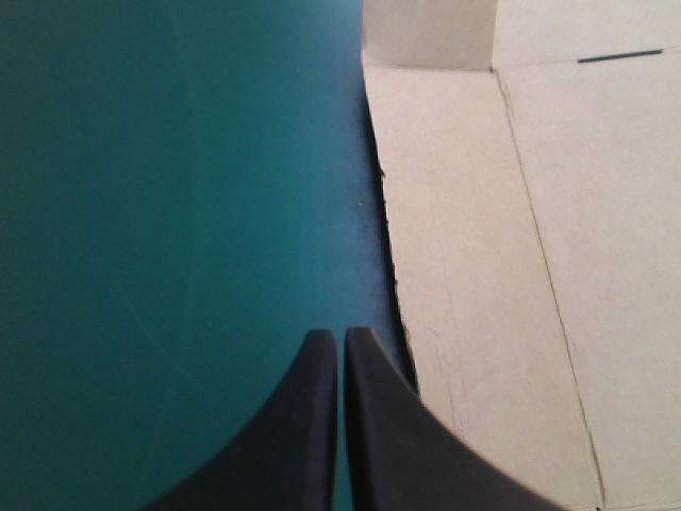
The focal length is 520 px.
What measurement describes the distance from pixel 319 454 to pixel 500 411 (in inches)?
10.36

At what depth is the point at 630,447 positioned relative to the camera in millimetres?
295

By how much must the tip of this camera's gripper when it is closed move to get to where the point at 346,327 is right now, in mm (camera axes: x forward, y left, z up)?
(205, -5, -29)

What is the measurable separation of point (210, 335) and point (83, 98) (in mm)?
215

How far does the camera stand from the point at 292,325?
12.88 inches

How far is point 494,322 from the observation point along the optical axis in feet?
1.06

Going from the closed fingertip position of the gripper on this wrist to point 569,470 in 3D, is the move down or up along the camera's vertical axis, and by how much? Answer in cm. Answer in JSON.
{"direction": "down", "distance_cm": 10.1}

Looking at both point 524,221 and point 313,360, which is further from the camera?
point 524,221

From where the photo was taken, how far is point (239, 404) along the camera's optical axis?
0.31 m

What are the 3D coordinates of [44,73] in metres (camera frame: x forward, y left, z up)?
(0.414, 0.227, 0.121)

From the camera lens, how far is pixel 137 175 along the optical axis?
37.5 cm

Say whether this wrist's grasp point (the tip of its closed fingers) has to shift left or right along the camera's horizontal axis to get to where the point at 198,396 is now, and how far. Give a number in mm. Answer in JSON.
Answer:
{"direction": "left", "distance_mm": 83}

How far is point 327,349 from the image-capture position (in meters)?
0.10

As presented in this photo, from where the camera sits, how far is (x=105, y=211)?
14.37 inches

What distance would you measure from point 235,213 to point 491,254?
6.75 inches

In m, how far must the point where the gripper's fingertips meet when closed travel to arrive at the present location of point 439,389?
0.21

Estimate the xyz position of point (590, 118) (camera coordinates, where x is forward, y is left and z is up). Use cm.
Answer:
(37.2, -17.8, 7.8)

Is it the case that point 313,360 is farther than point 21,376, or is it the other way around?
point 21,376

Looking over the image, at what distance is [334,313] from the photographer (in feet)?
1.08

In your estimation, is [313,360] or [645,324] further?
[645,324]

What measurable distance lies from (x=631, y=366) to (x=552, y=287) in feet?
0.20

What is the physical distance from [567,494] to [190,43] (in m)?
0.40

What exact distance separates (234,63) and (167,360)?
0.23 meters

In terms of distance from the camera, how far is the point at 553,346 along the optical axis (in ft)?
1.04

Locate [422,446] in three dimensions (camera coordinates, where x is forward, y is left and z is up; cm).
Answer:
(7.2, -1.2, -3.0)
